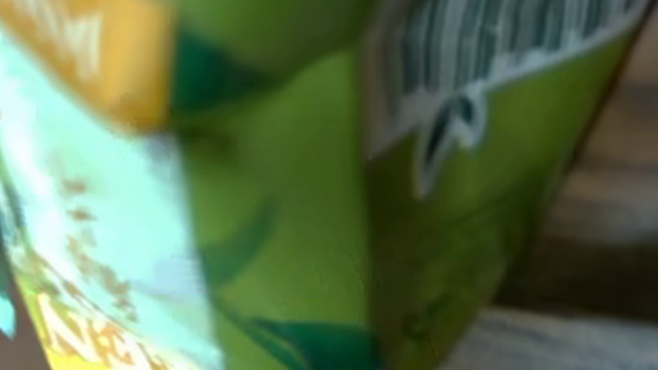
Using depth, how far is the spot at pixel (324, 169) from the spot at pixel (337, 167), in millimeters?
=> Approximately 1 millimeter.
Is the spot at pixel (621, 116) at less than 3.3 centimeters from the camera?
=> No.
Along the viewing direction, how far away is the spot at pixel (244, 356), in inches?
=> About 2.8 inches from the camera.
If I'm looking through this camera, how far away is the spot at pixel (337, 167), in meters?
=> Roughly 0.062 meters from the viewpoint.
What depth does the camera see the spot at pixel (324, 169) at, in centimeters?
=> I'd estimate 6.2 centimeters.
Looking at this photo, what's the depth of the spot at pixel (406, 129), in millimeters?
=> Roughly 63 millimeters.
